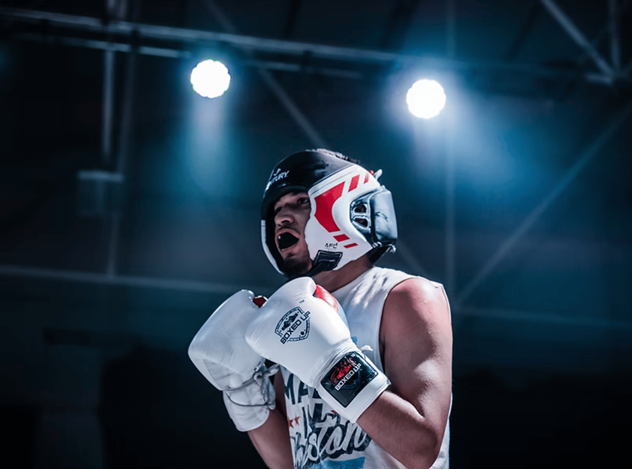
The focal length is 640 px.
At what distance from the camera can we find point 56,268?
18.4 feet

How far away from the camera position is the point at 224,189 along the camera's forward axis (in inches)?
234

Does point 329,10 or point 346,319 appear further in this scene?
point 329,10

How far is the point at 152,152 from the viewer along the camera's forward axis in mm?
5945

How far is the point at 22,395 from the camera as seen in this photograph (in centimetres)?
525

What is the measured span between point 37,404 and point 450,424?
341 cm

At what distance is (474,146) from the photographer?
5.89m

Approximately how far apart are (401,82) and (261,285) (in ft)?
7.32

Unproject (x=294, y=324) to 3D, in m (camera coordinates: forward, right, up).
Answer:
(1.62, -0.05, -0.23)

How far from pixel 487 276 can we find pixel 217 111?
9.24ft

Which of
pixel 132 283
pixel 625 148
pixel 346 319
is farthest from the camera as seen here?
pixel 625 148

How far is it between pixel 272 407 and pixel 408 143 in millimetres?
4340

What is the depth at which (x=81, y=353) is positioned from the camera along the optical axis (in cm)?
546

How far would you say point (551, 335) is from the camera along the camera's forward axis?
18.8 feet

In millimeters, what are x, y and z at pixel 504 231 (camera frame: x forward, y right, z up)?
(6066, 1785, 28)

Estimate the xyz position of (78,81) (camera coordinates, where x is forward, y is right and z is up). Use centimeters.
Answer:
(584, -216, 139)

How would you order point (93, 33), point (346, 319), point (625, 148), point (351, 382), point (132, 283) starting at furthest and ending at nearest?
1. point (625, 148)
2. point (132, 283)
3. point (93, 33)
4. point (346, 319)
5. point (351, 382)

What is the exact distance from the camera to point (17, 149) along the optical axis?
583cm

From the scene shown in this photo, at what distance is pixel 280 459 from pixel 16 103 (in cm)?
492

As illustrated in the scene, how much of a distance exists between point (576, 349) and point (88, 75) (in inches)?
198

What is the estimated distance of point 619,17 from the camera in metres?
4.60

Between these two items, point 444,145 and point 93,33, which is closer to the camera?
point 93,33

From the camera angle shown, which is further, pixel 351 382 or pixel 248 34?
pixel 248 34
